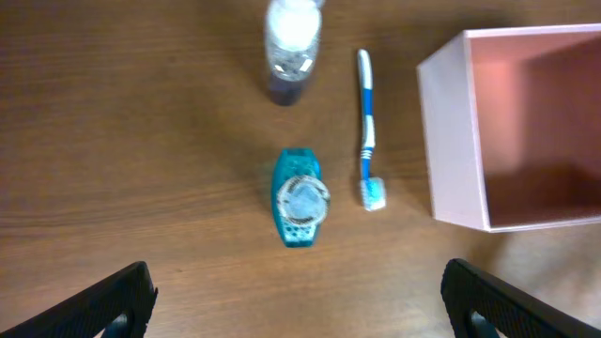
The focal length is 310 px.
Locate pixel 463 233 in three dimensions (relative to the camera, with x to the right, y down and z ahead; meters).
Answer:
(0.200, 0.079, 0.374)

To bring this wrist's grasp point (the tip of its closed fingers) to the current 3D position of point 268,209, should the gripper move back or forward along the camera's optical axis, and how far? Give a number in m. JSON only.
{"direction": "forward", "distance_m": 0.257}

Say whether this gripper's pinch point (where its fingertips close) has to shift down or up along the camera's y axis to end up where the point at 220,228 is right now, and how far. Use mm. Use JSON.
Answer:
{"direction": "down", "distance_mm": 34}

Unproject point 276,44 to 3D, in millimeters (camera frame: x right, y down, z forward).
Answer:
(-20, -103, 250)

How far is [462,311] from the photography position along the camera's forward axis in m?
0.086

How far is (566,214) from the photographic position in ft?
1.038

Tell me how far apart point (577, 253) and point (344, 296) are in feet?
1.013

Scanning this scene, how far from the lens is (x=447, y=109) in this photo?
1.065 ft

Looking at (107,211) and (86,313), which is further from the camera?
(107,211)

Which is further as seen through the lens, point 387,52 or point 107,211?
point 387,52

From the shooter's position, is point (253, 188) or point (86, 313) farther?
point (253, 188)

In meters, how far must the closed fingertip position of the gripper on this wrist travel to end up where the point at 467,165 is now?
0.265

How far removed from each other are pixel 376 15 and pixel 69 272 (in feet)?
1.519

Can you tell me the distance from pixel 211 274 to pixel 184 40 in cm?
27.1

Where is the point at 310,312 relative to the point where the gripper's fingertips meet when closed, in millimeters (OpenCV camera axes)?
(12, 132, 256)

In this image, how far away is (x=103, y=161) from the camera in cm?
33.8

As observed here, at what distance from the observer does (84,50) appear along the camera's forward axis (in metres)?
0.342

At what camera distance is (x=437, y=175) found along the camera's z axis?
0.358 meters

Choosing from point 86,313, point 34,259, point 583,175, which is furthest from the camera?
point 583,175

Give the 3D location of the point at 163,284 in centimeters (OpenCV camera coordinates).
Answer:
(-15.3, 12.8, 33.7)

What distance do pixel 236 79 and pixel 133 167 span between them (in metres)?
0.153

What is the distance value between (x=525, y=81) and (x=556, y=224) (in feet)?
0.661

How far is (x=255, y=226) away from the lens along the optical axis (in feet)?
1.150

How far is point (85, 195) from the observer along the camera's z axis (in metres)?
0.335

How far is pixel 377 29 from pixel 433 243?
0.272 meters

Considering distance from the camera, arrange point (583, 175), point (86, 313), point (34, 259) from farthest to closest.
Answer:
point (583, 175) > point (34, 259) > point (86, 313)

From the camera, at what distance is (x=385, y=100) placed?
0.372 m
